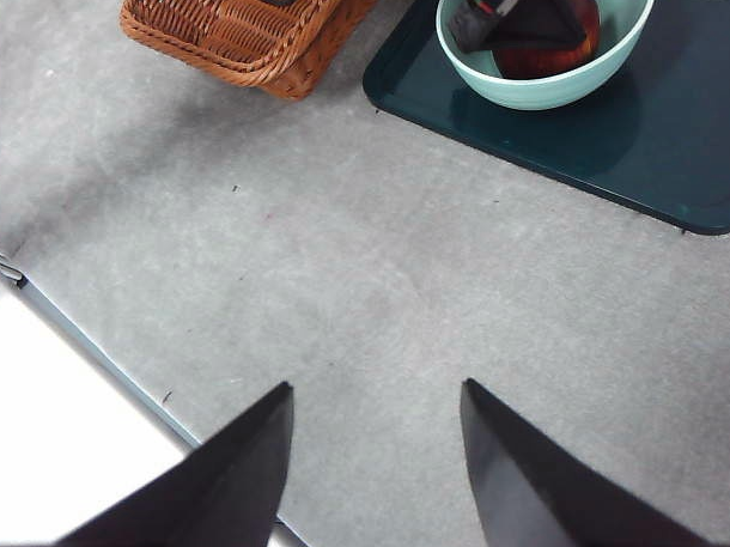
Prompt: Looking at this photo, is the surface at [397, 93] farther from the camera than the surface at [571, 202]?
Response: Yes

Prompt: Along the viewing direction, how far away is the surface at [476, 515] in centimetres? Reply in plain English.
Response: 27.3 cm from the camera.

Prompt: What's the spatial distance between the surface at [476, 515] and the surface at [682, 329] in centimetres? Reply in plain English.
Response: About 14.0 cm apart.

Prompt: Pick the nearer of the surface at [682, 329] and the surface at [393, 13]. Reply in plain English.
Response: Should be the surface at [682, 329].

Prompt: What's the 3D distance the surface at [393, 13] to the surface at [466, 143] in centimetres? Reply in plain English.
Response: ~14.4 cm

